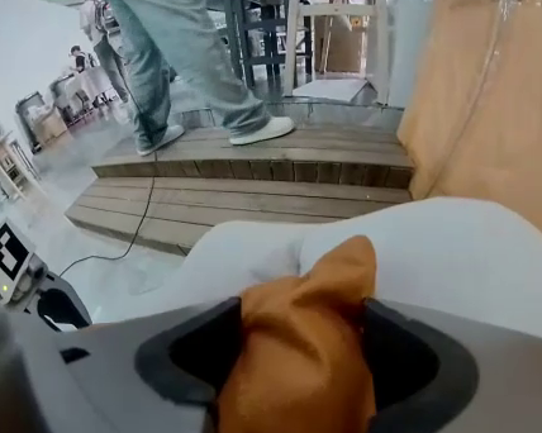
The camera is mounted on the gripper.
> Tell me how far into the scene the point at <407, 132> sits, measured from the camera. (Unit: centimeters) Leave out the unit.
60.0
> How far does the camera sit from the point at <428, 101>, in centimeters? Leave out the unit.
44.1
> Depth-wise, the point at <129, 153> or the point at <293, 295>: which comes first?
point at <293, 295>
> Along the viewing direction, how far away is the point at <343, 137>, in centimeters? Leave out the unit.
71.2
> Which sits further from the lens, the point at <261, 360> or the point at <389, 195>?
point at <389, 195>
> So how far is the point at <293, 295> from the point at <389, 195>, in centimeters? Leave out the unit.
65.6
